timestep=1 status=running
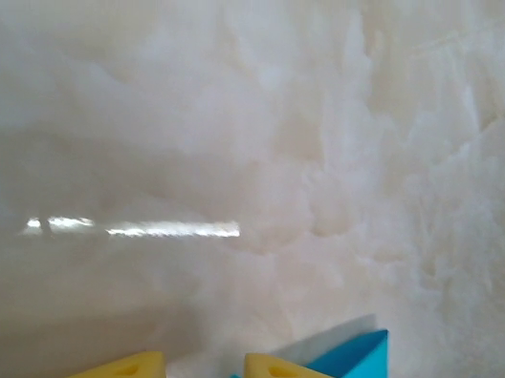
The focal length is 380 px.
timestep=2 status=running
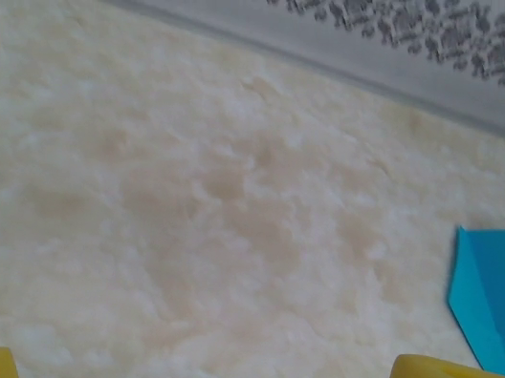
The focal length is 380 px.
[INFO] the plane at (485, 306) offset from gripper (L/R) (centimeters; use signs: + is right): 25.7
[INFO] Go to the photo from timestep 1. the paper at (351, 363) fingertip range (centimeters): 5.7
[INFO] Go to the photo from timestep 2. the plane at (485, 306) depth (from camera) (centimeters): 34.0
